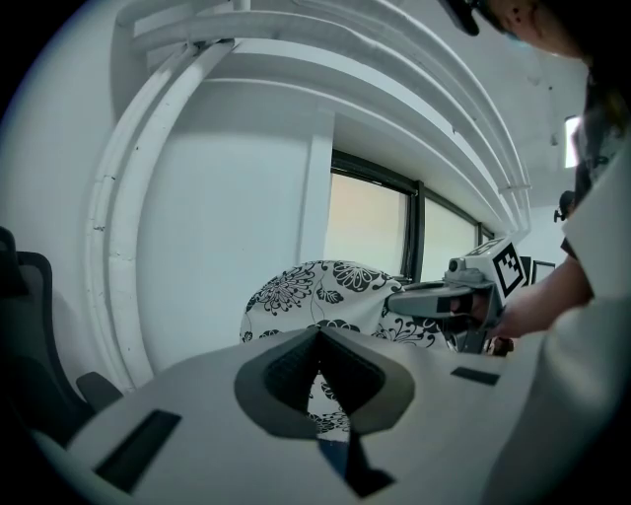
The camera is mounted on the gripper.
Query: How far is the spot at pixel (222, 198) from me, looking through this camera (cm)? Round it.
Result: Estimated at 44 centimetres.
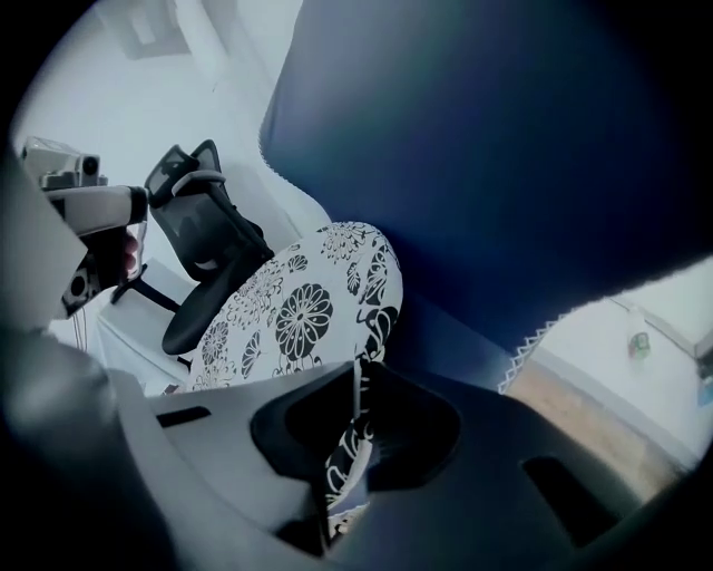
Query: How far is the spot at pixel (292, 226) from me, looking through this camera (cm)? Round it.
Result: Estimated at 69 centimetres.
